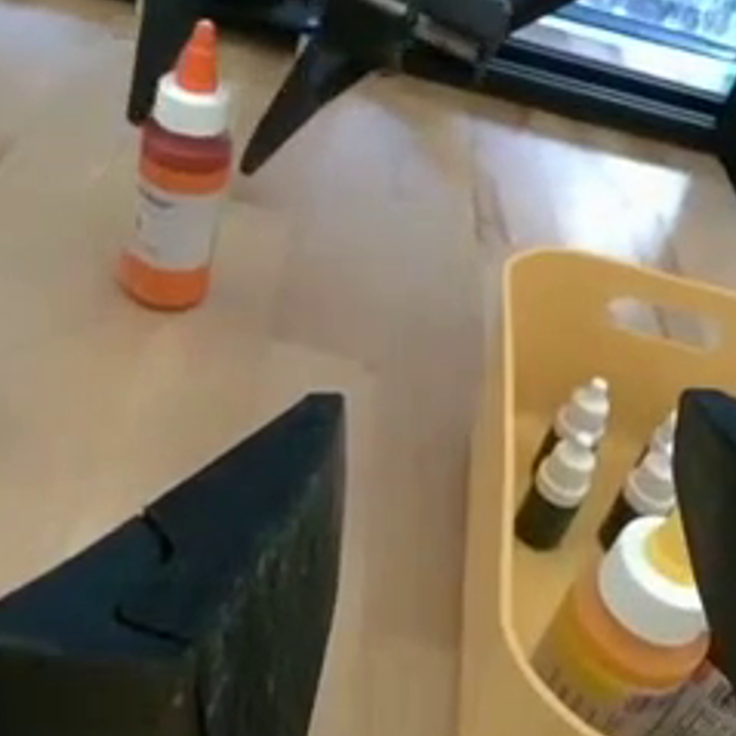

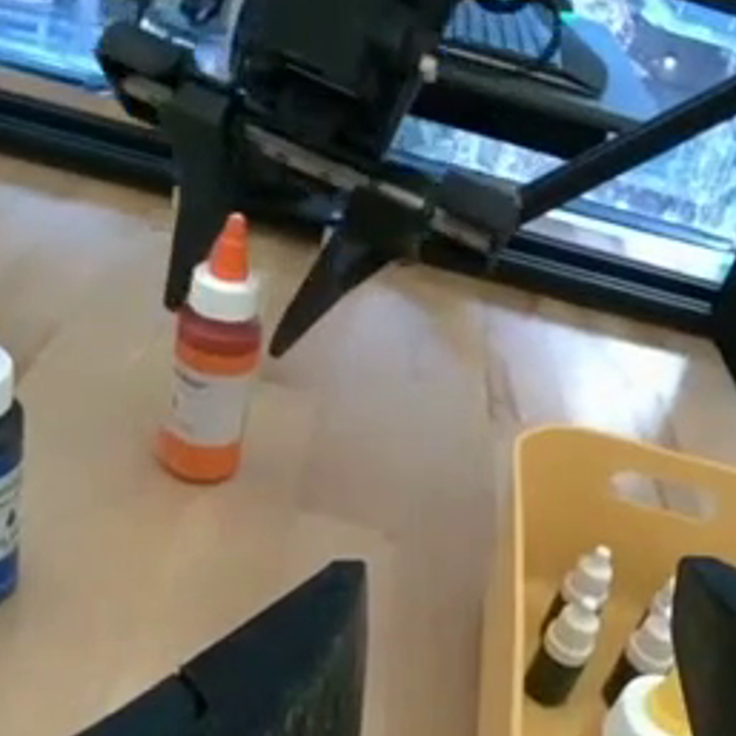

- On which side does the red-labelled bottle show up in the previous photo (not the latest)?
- Left
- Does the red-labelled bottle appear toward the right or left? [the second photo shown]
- Left
